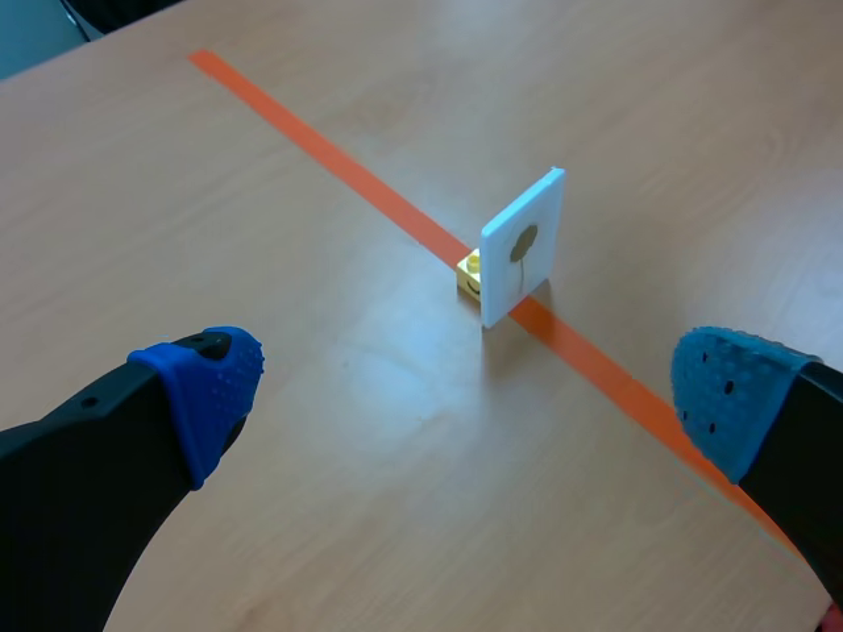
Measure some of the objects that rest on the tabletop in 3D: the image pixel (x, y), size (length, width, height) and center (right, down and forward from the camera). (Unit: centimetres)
1. white square tile: [516, 248], [6.0, 1.8, 7.3], [5.3, -3.1, 27.7] cm

